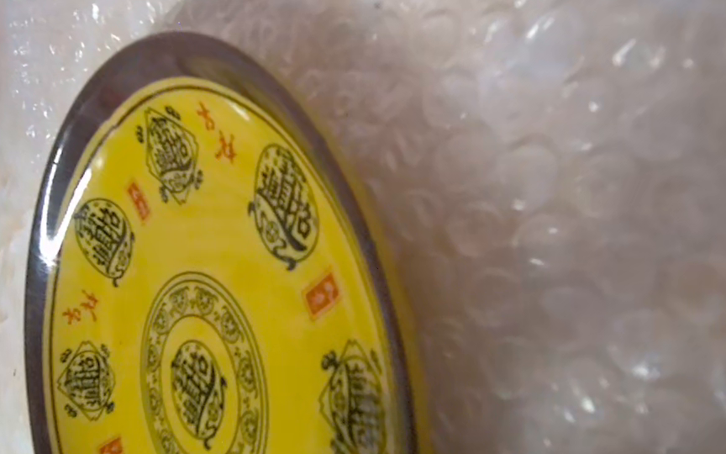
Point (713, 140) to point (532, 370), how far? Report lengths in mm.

38 millimeters

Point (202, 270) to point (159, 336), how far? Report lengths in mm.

26 millimeters

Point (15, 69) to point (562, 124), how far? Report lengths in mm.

229 millimeters

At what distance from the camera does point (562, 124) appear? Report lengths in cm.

8.7 centimeters

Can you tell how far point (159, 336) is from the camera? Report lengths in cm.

14.4 centimeters

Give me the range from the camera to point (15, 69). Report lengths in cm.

22.9 centimeters

